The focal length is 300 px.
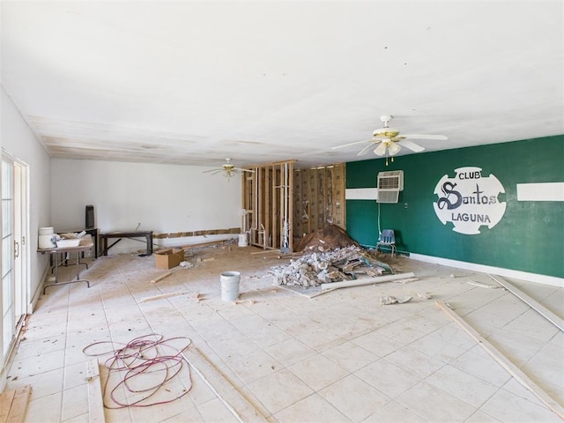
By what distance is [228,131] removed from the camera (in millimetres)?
4516

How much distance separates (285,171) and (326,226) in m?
1.84

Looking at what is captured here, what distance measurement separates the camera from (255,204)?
927cm

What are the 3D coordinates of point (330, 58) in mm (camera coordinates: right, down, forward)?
(356, -1112, 2176)

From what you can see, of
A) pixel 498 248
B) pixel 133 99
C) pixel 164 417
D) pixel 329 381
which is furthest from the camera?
pixel 498 248

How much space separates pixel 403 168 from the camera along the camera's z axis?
721 cm

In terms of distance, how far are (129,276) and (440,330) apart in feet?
17.0

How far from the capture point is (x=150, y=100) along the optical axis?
122 inches

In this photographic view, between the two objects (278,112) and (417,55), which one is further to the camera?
(278,112)

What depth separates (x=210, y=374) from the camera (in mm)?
2541

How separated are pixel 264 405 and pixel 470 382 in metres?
1.67

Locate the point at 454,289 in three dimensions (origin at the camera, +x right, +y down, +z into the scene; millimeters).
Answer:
(2778, 1258, 4824)

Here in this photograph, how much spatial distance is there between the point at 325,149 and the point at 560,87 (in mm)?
3804

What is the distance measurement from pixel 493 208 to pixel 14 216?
7535 millimetres

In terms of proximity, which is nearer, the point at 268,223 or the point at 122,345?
the point at 122,345

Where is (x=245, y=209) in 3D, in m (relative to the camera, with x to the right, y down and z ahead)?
(-1.21, -0.07, 9.93)

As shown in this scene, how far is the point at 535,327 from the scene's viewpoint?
3441 millimetres

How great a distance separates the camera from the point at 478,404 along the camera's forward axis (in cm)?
217

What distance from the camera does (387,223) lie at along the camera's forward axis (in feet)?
25.2

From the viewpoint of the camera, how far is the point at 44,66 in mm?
2303

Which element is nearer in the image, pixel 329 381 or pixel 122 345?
pixel 329 381

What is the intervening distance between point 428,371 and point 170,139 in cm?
480

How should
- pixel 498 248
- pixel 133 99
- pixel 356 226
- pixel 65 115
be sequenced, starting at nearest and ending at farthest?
pixel 133 99 → pixel 65 115 → pixel 498 248 → pixel 356 226
